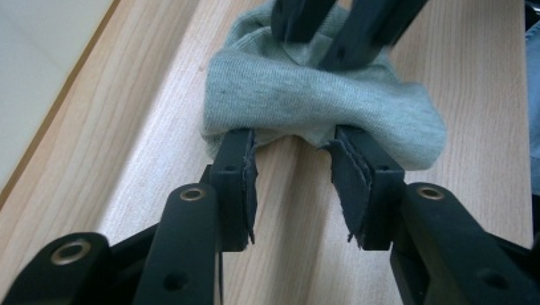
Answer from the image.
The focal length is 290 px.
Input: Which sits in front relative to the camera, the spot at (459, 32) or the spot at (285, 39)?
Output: the spot at (285, 39)
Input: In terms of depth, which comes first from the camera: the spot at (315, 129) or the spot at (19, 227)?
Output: the spot at (315, 129)
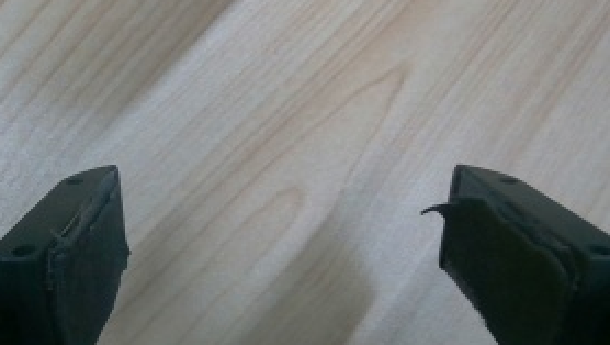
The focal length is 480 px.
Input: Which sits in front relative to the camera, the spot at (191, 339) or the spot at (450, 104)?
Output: the spot at (191, 339)
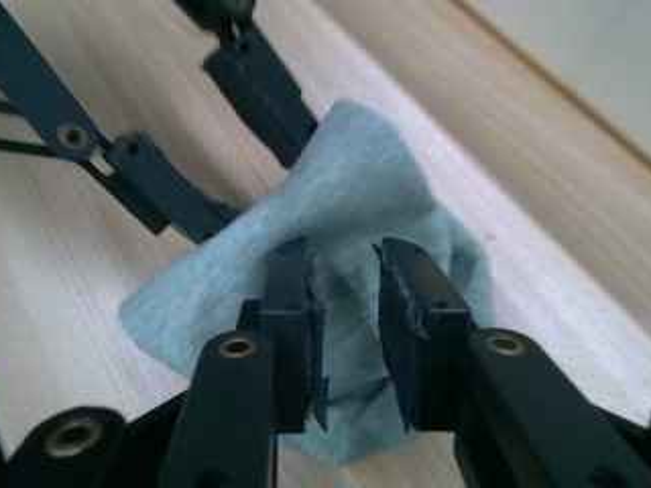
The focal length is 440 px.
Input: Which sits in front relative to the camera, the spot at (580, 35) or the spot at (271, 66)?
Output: the spot at (271, 66)
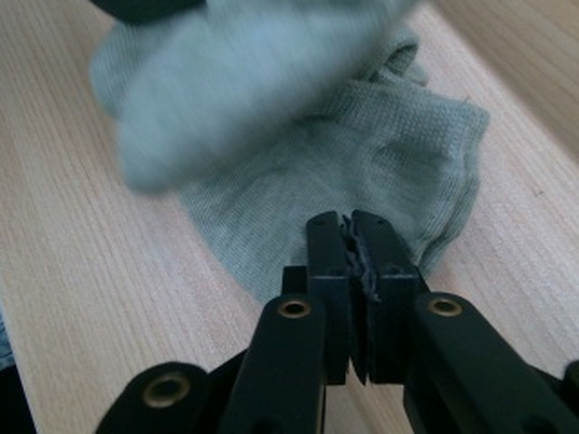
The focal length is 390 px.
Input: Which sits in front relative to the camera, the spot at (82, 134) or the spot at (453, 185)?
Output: the spot at (453, 185)
